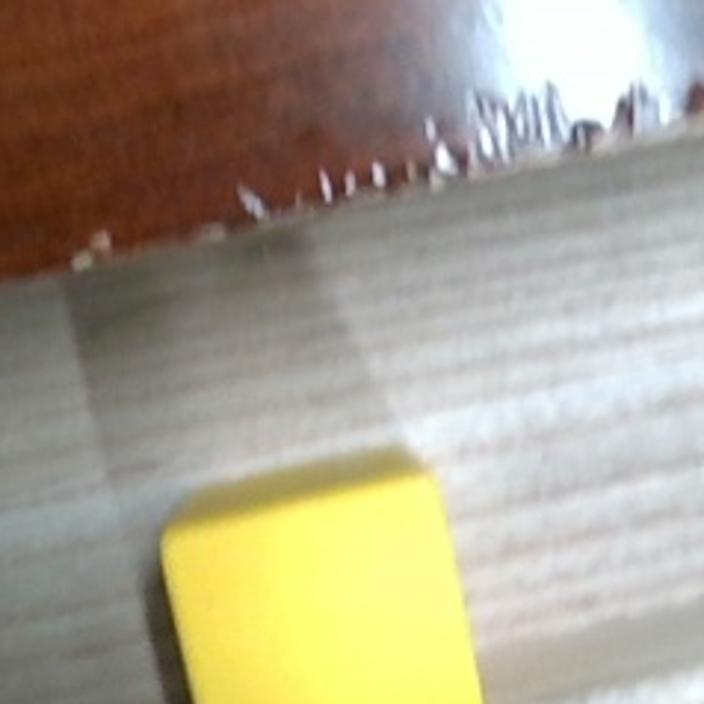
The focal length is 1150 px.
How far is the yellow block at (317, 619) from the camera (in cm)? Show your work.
True size ~ 5.1 cm
Edge pixels: (184, 651), (461, 585)
Size in the image = sqrt((461 - 184)**2 + (651 - 585)**2) = 285 px
Distance = focal length * true size / size in the image = 1150 * 5.1 / 285 = 20.6 cm
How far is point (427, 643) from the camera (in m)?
0.207
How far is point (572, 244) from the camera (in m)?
0.249
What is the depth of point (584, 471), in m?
0.253
